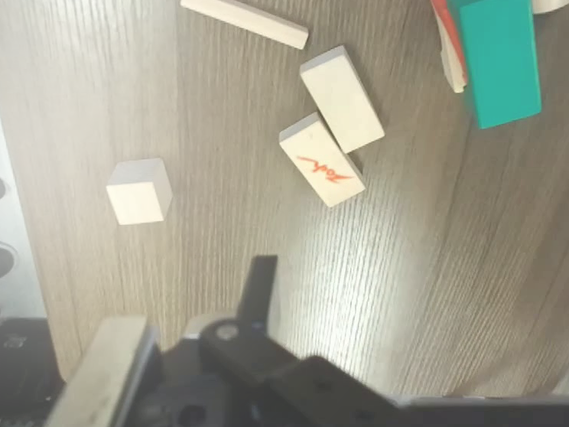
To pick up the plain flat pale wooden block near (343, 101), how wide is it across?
29 mm.

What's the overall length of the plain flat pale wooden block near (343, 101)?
63 mm.

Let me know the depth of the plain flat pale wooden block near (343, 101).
336 mm.

